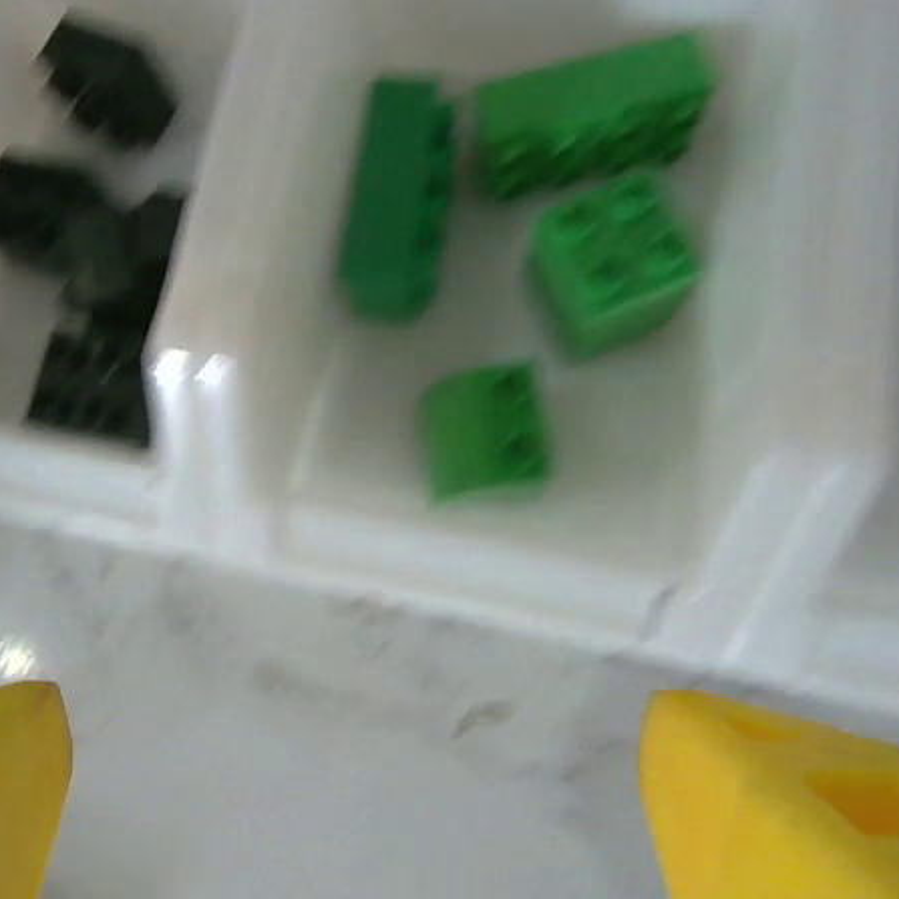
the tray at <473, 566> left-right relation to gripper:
right
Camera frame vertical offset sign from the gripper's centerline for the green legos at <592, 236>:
up
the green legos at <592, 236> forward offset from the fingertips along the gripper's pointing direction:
129 millimeters
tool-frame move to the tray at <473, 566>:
right 27 millimeters, down 34 millimeters and forward 82 millimeters
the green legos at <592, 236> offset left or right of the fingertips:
right 58 millimeters
